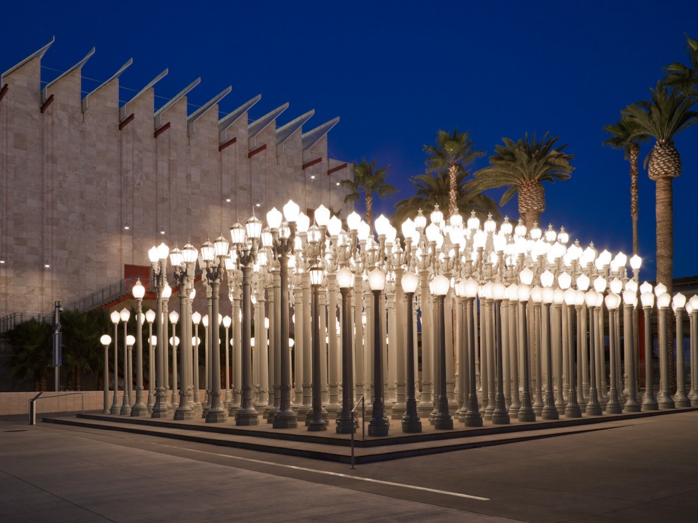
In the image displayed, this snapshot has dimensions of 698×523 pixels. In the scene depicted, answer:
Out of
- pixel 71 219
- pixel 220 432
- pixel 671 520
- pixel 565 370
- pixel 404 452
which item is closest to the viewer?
pixel 671 520

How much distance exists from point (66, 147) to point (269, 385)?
1530 inches

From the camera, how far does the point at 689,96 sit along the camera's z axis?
41.8 m

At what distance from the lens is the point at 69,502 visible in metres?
10.7

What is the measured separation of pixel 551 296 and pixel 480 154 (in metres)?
32.5

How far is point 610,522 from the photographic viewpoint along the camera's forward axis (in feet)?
29.2

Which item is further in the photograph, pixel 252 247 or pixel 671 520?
pixel 252 247

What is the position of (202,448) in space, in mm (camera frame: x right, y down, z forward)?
(-3395, 4340, 17919)

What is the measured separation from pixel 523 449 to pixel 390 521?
766cm

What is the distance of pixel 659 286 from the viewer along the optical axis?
91.0ft

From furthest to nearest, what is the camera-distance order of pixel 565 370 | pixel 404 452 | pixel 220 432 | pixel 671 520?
pixel 565 370 > pixel 220 432 > pixel 404 452 > pixel 671 520

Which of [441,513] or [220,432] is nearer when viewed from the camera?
[441,513]

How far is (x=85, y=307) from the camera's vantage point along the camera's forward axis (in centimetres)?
5725

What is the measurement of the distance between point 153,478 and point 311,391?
10639 millimetres

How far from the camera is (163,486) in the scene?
1198 centimetres

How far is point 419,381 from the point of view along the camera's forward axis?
125ft

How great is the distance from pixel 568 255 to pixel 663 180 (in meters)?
18.4

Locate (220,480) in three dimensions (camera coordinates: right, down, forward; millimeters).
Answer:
(-2069, 3532, 12513)

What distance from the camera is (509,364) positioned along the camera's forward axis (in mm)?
23994

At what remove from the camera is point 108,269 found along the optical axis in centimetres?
5946

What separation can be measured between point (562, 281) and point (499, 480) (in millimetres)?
13036

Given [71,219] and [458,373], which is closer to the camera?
[458,373]

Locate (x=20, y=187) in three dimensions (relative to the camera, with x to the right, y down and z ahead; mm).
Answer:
(-23659, -5342, 55480)
